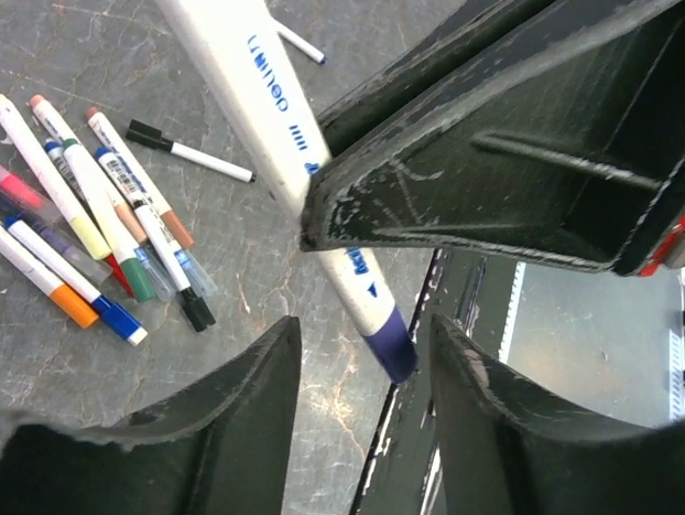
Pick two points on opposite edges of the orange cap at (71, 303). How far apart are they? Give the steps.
Physical span ≈ 3.1 cm
Endpoints: (55, 288), (92, 323)
Span in pixels = √((92 - 55)² + (323 - 288)²) = 51 px
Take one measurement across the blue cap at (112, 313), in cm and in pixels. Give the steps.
Physical span ≈ 3.9 cm
Endpoints: (96, 299), (140, 339)
Span in pixels = √((140 - 96)² + (339 - 299)²) = 59 px
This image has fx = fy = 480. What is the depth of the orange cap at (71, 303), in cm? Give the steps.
Distance from the camera = focal length × physical span / span in pixels = 480 × 3.1 / 51 = 29.2 cm
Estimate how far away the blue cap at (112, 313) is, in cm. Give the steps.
Distance from the camera = focal length × physical span / span in pixels = 480 × 3.9 / 59 = 31.7 cm
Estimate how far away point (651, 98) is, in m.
0.107
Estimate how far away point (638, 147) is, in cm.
11.1
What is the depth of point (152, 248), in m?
0.348
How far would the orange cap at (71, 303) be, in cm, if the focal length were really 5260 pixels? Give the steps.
Distance from the camera = focal length × physical span / span in pixels = 5260 × 3.1 / 51 = 319.7 cm
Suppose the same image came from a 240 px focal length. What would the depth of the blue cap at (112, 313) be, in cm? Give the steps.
Distance from the camera = focal length × physical span / span in pixels = 240 × 3.9 / 59 = 15.9 cm
